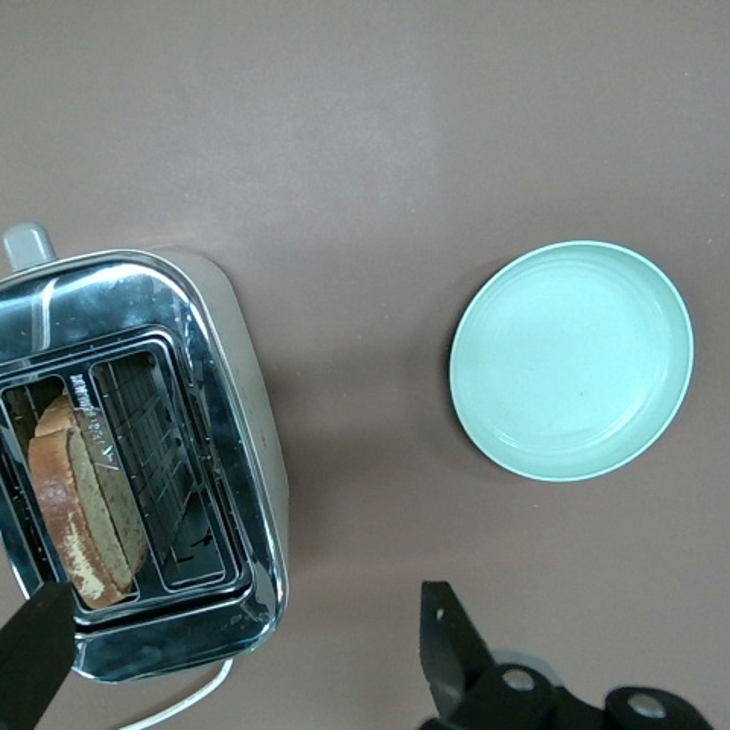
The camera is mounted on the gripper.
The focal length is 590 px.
Input: Suppose a hand presses on the camera-view right side of the chrome two-slot toaster and shoves it sideways; will the chrome two-slot toaster go away from the gripper or toward the gripper?
Output: away from the gripper
Input: Which half of the frame is the better place to drop a tool that must not touch the chrome two-slot toaster, left or right?
Output: right
